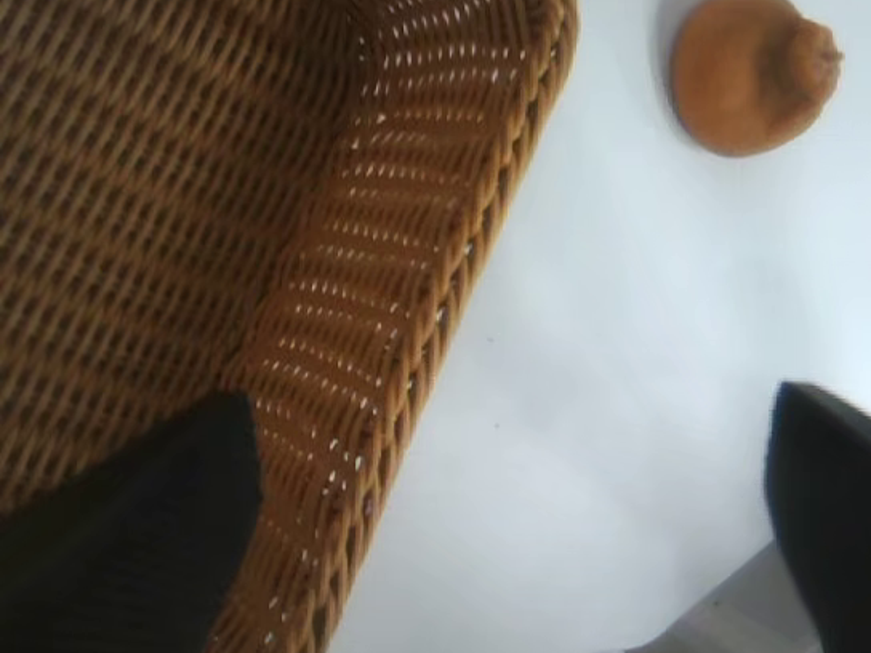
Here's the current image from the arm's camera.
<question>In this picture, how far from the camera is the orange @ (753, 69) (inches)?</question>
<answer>15.7</answer>
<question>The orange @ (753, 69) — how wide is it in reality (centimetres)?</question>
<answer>8.2</answer>
